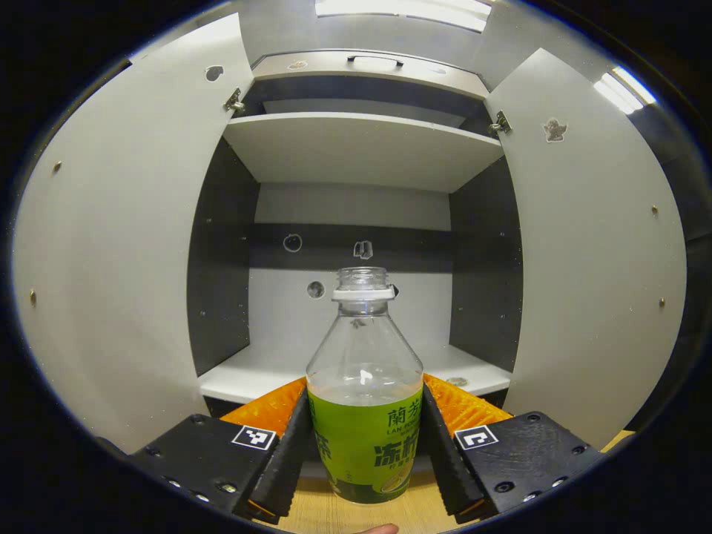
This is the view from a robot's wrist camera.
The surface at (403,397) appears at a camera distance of 3.6 in.
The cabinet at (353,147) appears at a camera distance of 15.1 in.
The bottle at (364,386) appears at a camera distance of 3.7 in.
